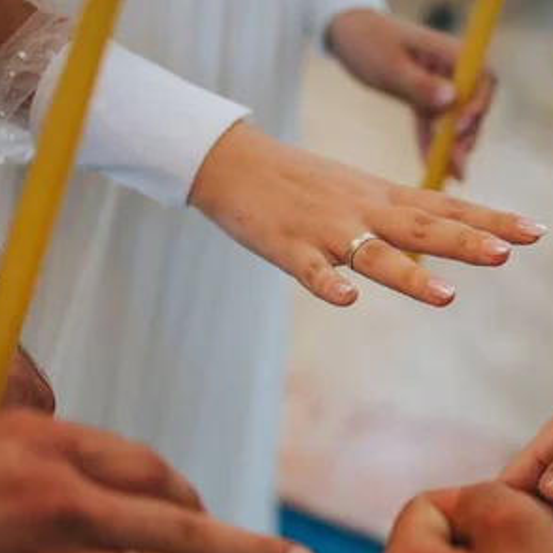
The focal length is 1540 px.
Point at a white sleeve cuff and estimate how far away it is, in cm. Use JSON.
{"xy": [144, 125], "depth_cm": 74.4}
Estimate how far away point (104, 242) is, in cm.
92.1
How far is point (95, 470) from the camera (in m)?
0.52
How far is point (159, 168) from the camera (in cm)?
74.3
